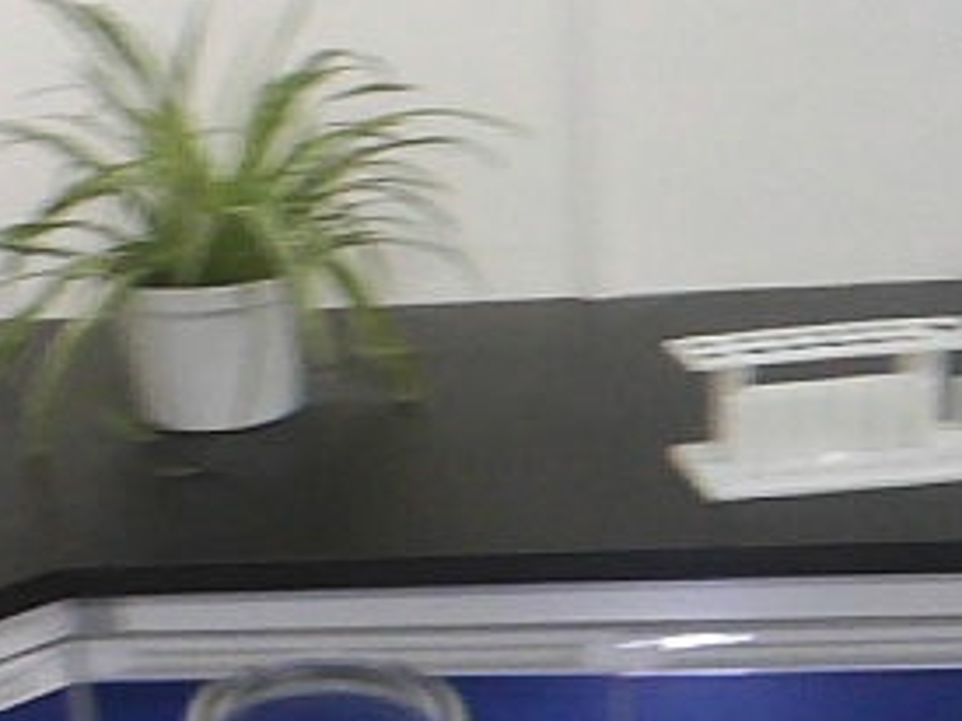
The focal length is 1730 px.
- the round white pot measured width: 0.14 meters
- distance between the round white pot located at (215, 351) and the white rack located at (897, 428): 0.52 meters
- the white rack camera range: 1.24 meters
